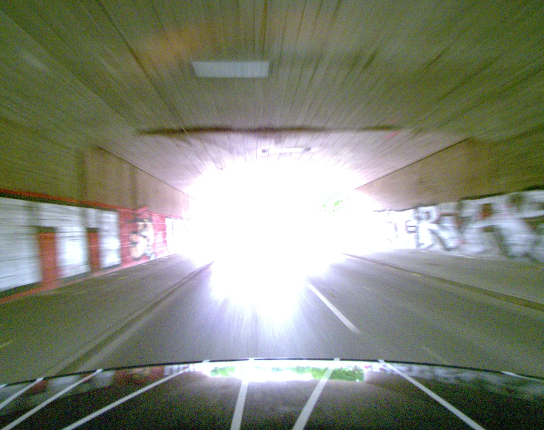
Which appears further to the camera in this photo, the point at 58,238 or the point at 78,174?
the point at 78,174

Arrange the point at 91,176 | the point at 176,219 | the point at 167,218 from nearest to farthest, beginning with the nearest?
the point at 91,176, the point at 167,218, the point at 176,219

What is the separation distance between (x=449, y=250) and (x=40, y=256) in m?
14.9

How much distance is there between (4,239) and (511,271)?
13412 mm

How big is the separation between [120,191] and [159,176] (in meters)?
3.49

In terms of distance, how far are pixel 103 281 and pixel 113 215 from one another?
266 centimetres

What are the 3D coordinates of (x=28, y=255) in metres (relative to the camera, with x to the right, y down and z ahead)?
(-5.99, 0.98, 5.65)

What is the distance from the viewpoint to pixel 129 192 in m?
10.9

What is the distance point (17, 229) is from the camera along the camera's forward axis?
5448 millimetres

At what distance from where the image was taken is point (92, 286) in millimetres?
7336

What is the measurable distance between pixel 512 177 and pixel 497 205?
3.34 feet

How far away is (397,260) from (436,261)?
1.37 meters

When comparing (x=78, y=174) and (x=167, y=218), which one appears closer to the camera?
(x=78, y=174)

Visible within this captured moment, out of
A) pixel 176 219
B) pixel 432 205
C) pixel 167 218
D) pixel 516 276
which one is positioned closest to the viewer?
pixel 516 276

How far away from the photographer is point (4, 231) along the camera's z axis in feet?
16.8

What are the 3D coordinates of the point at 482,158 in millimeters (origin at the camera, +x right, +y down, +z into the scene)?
(7594, -1986, 10090)

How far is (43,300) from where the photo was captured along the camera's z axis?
18.7 ft

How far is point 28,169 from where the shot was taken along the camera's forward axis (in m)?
5.91

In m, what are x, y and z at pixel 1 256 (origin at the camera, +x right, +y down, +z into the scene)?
(-5.96, 0.91, 5.01)

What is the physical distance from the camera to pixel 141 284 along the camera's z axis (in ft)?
24.4

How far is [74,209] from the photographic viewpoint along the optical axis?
7.41m

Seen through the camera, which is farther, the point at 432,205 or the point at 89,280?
the point at 432,205

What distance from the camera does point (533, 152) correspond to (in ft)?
27.6
